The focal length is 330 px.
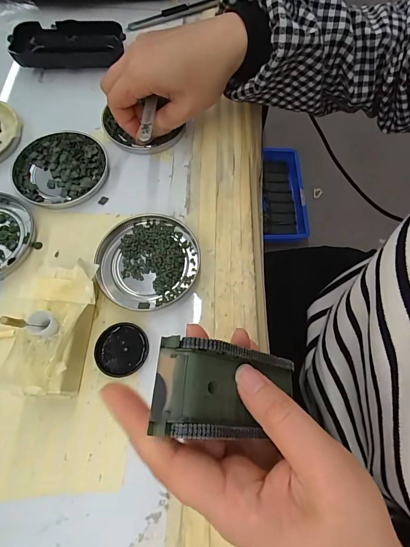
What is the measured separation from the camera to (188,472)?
16.0 cm

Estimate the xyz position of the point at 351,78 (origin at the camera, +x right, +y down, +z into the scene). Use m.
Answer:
(0.136, -0.181, 0.279)

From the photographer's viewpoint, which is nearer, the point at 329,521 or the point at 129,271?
the point at 329,521

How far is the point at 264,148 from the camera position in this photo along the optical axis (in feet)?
3.900

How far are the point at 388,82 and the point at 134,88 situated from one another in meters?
0.236

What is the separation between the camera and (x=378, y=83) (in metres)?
0.301

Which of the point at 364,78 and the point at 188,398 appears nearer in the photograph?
the point at 188,398

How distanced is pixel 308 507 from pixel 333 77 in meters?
0.327

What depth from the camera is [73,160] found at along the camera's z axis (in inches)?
11.85

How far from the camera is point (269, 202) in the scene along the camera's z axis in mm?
1171

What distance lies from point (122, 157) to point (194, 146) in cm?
6.8

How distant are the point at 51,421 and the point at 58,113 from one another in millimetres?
291

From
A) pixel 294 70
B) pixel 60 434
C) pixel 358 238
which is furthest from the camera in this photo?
pixel 358 238

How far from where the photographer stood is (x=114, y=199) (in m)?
0.293

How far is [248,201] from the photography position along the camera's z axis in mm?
293

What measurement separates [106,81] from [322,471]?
0.314 meters

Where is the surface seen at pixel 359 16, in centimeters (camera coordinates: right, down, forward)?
(13.7, -22.9, 26.0)

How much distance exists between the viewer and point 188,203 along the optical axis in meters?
0.291

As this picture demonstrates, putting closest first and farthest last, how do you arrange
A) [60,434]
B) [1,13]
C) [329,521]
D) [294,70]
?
[329,521] < [60,434] < [294,70] < [1,13]

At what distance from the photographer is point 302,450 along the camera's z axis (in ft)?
0.524

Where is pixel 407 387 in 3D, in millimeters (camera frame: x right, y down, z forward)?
(111, 61, 183)

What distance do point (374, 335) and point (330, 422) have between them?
0.120 m
